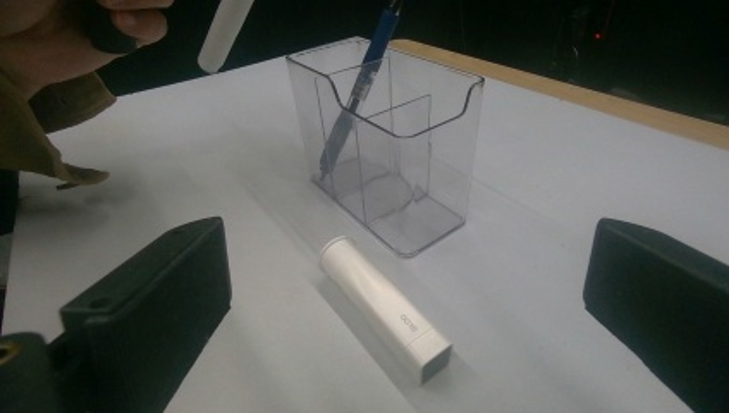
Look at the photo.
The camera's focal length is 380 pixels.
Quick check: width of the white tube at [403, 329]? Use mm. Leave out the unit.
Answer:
21
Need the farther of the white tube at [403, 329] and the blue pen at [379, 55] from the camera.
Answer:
blue pen
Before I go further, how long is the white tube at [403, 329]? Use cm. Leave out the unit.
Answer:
8.9
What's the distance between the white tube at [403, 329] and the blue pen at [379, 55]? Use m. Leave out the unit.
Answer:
0.180
